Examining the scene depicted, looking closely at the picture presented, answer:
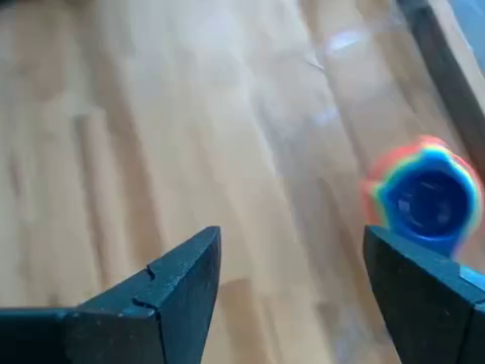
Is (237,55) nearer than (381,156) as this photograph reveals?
No

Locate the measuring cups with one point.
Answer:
(425,197)

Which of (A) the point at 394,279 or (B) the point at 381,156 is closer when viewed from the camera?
(A) the point at 394,279

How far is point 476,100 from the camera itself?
28.3 centimetres

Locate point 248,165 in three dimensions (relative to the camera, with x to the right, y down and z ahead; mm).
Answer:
(8, -18, 347)

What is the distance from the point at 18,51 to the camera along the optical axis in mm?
473

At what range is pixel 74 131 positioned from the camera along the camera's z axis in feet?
1.382

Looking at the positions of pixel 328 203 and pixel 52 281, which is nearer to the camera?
pixel 328 203

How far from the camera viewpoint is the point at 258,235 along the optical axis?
13.05 inches

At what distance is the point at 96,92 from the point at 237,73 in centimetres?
18.4

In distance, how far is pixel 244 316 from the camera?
0.322 metres

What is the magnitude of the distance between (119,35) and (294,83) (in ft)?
0.786

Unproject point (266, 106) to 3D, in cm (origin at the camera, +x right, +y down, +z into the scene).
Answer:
(2.6, -8.1, 35.3)

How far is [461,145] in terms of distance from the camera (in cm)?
28.8

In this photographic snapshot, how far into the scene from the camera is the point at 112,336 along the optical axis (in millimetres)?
44

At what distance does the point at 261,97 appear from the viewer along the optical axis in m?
0.356

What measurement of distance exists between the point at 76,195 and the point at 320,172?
11.38 inches

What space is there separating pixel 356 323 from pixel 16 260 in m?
0.399
